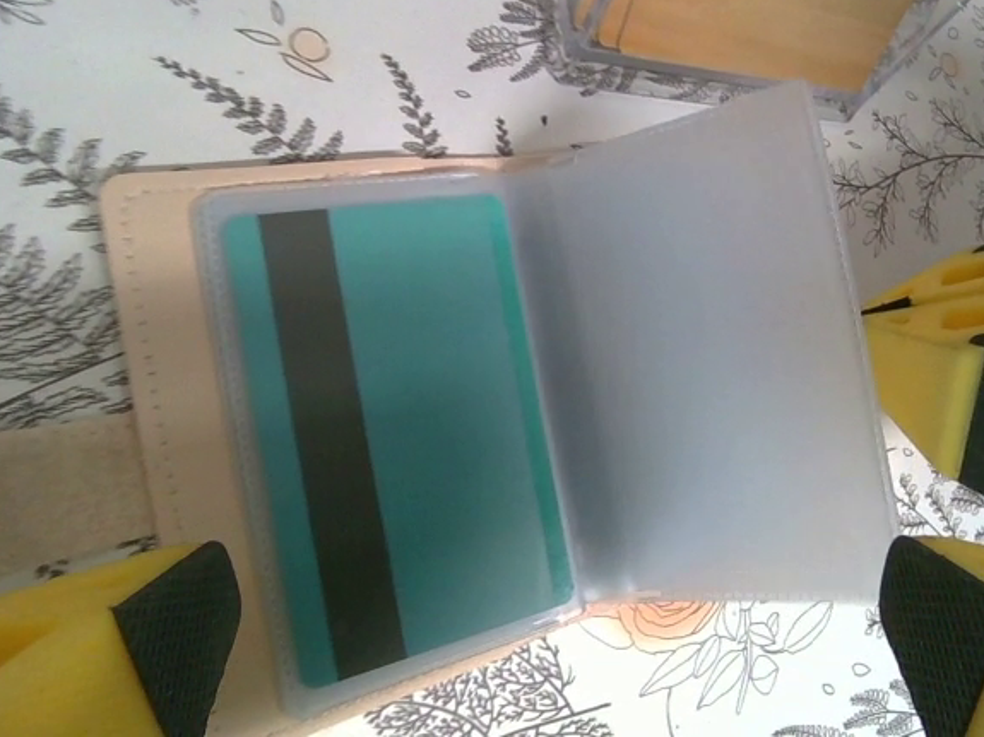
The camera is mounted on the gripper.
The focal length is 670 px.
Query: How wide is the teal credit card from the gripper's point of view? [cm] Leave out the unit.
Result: 5.6
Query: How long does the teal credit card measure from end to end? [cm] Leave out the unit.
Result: 8.7
